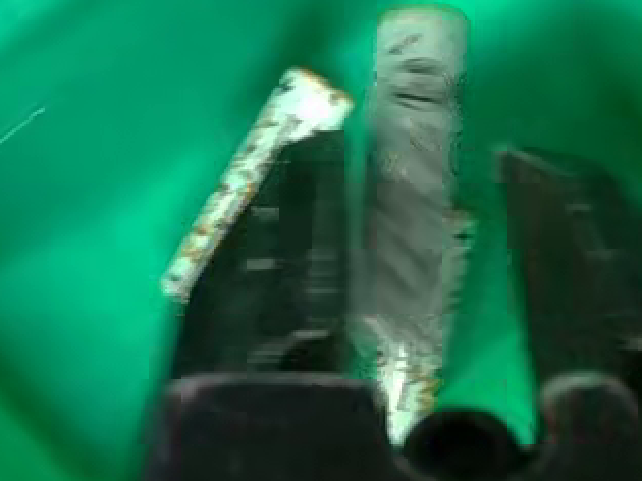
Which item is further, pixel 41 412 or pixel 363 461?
pixel 41 412

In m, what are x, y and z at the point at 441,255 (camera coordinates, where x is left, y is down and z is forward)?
(-0.019, 0.002, 0.127)

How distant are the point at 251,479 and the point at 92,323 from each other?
10.4 centimetres

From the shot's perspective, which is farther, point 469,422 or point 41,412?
point 41,412

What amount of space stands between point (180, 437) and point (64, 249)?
9.7cm

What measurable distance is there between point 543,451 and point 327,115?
0.09 metres

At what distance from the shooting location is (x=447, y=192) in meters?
0.12

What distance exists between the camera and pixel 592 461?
58 millimetres

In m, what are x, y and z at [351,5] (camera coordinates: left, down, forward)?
(-0.005, -0.042, 0.140)

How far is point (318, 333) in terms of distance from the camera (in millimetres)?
70

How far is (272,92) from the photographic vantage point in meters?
0.14

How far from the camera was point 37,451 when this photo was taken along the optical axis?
0.15 metres

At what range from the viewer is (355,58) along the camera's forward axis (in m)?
0.14

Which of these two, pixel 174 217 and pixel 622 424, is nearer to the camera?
pixel 622 424

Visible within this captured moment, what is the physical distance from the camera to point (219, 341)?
0.230ft

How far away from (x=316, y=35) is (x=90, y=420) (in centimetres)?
8.4

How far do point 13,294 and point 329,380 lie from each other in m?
0.10

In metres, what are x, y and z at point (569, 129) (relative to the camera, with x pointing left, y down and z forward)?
(-0.048, -0.022, 0.152)

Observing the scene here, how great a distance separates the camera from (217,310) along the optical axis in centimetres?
7.4

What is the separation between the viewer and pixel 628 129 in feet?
0.51

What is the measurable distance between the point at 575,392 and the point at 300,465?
2.2 centimetres
